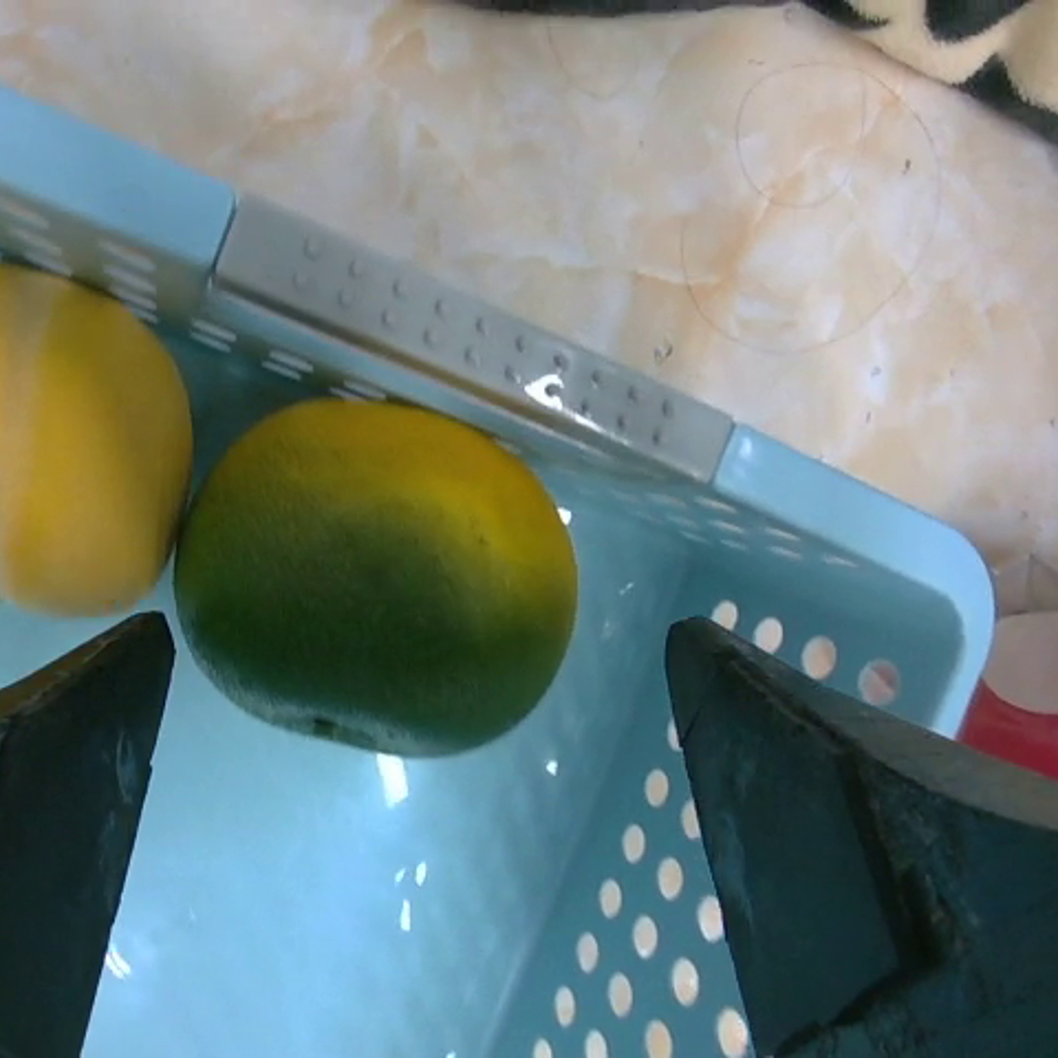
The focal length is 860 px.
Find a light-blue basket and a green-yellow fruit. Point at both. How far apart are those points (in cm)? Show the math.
Light-blue basket: at (503, 902), depth ≈ 22.6 cm
Green-yellow fruit: at (375, 578), depth ≈ 13.8 cm
Gap across the image ≈ 9.5 cm
Depth gap = 22.6 − 13.8 = 8.8 cm
Distance = √(gap across the image² + depth gap²) = √(9.5² + 8.8²) = 12.9 cm
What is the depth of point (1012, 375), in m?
0.246
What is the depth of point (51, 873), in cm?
10.3
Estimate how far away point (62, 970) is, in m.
0.107
